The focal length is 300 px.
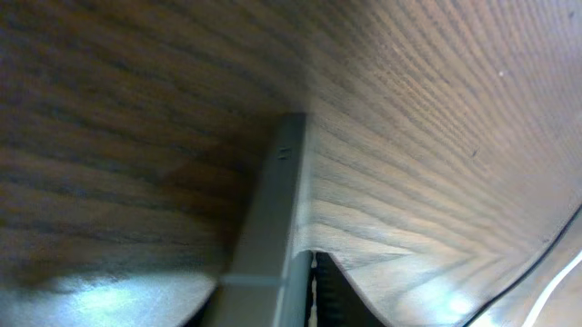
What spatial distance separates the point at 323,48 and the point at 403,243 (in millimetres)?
116

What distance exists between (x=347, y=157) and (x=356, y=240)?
1.77 inches

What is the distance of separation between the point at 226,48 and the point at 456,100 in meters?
0.098

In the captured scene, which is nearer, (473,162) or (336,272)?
(336,272)

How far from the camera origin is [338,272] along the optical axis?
0.256ft

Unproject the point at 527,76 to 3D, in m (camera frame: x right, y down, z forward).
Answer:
(0.115, -0.043, 0.143)

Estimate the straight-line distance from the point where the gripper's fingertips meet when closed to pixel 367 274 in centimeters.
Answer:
6.8

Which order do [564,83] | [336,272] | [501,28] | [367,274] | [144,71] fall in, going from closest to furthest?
[144,71]
[336,272]
[501,28]
[367,274]
[564,83]

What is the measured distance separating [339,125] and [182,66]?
48 mm

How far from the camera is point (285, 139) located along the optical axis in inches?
3.05

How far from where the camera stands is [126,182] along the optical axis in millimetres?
64

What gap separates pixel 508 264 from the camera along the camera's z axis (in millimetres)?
317

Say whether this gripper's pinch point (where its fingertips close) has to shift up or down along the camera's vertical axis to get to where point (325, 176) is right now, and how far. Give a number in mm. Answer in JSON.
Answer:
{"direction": "up", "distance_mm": 30}

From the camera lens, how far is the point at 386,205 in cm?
12.7

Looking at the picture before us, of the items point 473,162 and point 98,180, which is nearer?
point 98,180

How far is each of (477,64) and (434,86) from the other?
0.084 feet

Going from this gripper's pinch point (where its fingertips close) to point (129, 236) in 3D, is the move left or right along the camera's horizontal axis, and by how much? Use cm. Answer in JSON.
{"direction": "left", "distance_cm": 3.8}

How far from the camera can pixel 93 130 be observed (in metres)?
0.056

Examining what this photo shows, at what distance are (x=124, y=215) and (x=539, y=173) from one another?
0.281 metres

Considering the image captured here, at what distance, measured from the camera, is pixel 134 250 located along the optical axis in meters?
0.072

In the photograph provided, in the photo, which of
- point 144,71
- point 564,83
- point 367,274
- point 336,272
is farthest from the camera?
point 564,83

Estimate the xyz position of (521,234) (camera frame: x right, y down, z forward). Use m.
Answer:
(0.222, 0.069, 0.285)

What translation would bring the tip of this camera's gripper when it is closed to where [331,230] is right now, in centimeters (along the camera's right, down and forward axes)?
(1.5, -0.8, 1.8)

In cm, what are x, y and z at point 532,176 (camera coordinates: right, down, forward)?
(18.1, 1.0, 22.1)

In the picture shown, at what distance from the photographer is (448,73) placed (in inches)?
4.26

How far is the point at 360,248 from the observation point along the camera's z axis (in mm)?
131

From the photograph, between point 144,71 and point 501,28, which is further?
point 501,28
